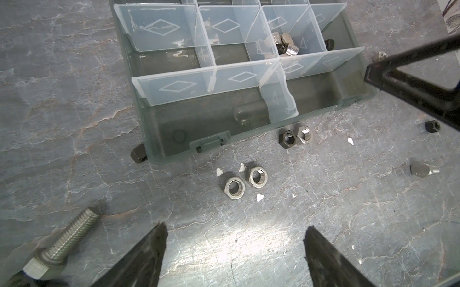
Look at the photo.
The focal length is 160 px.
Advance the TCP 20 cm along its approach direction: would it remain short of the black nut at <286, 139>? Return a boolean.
false
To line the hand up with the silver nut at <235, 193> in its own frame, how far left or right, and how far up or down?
Shift 0.2 cm to the right and 4.8 cm down.
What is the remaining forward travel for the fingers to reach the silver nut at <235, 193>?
About 8.1 cm, forward only.
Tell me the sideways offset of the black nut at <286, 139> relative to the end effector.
I'd say 7.5 cm to the right.
